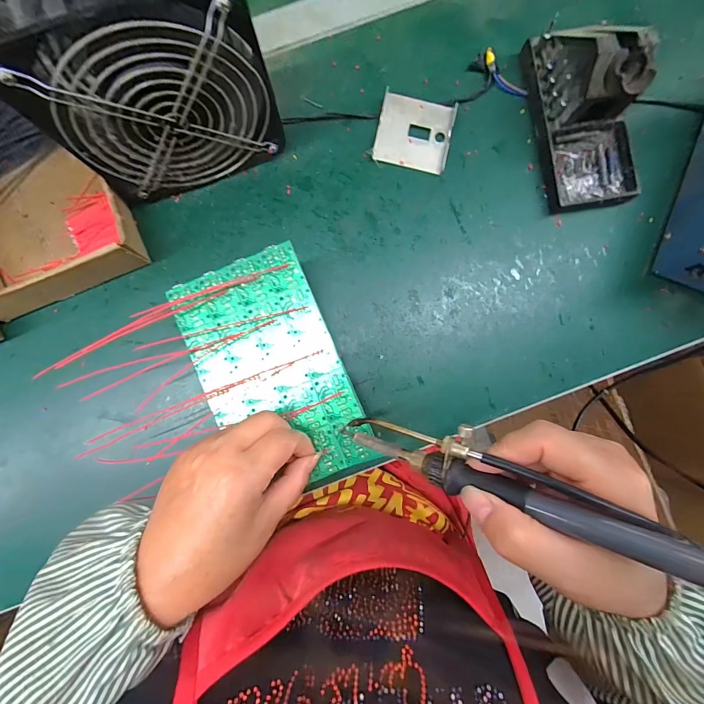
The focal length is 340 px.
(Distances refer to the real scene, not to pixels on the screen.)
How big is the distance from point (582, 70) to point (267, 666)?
480 mm

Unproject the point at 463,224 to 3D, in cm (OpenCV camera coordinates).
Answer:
(10.7, -12.1, 32.6)

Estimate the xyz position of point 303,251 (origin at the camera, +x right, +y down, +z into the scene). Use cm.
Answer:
(-4.6, -9.5, 32.3)

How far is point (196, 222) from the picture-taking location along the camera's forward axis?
32.5 centimetres

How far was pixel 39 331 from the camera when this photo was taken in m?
0.316

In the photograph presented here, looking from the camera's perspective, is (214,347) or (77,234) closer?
(214,347)

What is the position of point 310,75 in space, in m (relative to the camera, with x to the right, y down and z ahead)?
(-0.041, -0.271, 0.335)

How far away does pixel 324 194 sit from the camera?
32.7 centimetres

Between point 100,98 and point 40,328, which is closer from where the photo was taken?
point 100,98

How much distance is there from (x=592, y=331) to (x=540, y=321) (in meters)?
0.050

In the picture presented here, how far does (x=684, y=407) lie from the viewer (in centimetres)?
71.1

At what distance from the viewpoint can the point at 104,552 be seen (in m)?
0.197

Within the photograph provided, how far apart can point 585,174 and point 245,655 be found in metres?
0.457

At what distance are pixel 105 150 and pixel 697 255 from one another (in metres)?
0.474

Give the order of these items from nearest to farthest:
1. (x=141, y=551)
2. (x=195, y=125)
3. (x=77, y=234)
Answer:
(x=141, y=551) < (x=195, y=125) < (x=77, y=234)

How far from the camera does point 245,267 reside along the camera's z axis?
264 mm

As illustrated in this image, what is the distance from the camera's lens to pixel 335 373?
0.261m

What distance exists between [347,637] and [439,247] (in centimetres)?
30.7

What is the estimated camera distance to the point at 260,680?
18.1 centimetres

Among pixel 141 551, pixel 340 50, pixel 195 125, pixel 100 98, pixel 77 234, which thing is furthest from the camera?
pixel 340 50

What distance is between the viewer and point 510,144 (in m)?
0.334

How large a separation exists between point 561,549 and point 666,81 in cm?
46.0

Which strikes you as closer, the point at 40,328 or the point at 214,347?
the point at 214,347
